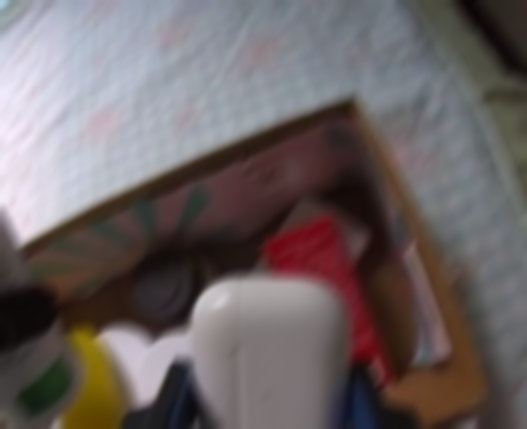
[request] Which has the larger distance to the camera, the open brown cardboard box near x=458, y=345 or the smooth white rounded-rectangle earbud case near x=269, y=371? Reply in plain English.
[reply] The open brown cardboard box, by depth.
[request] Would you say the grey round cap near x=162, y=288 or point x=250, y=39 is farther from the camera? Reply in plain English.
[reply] It would be point x=250, y=39.
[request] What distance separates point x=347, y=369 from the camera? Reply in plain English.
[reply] Point x=347, y=369 sits about 103 millimetres away.
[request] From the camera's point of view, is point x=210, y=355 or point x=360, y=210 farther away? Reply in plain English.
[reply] Point x=360, y=210 is the farther one.
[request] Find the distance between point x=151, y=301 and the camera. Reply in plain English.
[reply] It's roughly 269 millimetres from the lens.
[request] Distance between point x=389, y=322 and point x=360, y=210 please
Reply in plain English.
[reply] They're about 81 millimetres apart.
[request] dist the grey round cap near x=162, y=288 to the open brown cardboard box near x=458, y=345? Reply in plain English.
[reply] approx 187 millimetres
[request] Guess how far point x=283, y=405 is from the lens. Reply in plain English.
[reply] Estimated at 99 millimetres.
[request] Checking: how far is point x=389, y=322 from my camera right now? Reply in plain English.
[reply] 260 millimetres.
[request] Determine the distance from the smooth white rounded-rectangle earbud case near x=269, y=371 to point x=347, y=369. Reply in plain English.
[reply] Best guess: 21 millimetres.
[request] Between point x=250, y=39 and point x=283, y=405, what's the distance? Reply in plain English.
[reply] I get 361 millimetres.
